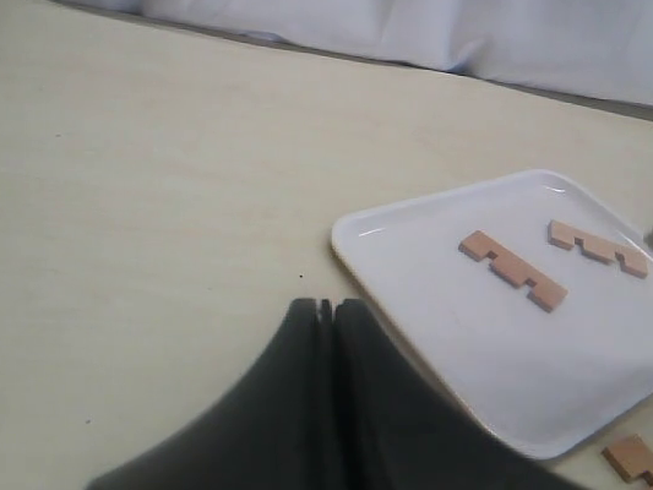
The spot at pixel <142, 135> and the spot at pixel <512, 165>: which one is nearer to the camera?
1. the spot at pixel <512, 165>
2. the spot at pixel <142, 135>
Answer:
2. the spot at pixel <142, 135>
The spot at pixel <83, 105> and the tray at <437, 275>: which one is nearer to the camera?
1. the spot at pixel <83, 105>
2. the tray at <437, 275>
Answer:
2. the tray at <437, 275>
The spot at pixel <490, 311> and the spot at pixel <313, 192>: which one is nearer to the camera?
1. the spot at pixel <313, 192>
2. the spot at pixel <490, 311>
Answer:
2. the spot at pixel <490, 311>
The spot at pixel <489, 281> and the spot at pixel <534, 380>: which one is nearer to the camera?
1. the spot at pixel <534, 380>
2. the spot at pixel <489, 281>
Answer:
1. the spot at pixel <534, 380>
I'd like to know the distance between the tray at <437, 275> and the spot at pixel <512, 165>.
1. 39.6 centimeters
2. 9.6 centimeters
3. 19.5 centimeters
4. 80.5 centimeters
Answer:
3. 19.5 centimeters
